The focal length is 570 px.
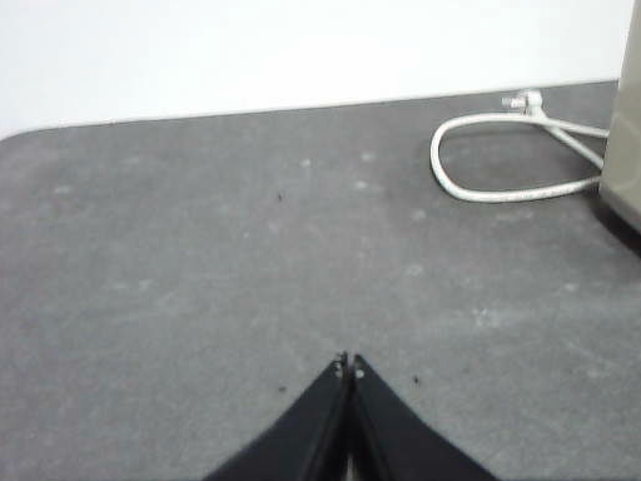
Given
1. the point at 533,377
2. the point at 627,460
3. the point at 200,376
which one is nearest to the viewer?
the point at 627,460

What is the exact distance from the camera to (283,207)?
1.665 ft

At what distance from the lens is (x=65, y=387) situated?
32.5 centimetres

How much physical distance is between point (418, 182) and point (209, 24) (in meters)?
0.362

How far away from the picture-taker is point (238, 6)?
71.1cm

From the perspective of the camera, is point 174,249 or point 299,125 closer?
point 174,249

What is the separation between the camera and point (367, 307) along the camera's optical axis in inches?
14.45

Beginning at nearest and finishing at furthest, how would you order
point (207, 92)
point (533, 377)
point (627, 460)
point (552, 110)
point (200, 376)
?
point (627, 460)
point (533, 377)
point (200, 376)
point (552, 110)
point (207, 92)

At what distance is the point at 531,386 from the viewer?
11.60 inches

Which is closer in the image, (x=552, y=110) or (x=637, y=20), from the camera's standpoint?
(x=637, y=20)

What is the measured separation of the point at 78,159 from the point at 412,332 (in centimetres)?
47.1

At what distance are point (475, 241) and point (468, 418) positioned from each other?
0.589 ft

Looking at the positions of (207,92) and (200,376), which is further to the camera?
(207,92)

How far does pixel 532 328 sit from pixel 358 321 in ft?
0.345

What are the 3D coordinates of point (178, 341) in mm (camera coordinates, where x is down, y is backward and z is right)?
(62, -353, -87)

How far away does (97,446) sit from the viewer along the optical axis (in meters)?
0.286

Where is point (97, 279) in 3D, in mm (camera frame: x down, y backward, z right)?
(29, -423, -162)

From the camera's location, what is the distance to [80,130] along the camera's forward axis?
2.446ft

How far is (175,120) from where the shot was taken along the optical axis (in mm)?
757

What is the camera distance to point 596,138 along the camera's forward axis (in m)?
0.592

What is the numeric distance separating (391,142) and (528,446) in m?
0.422

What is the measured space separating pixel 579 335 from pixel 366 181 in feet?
0.881

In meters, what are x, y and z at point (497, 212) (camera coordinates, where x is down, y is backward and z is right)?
(-0.023, -0.467, 0.147)
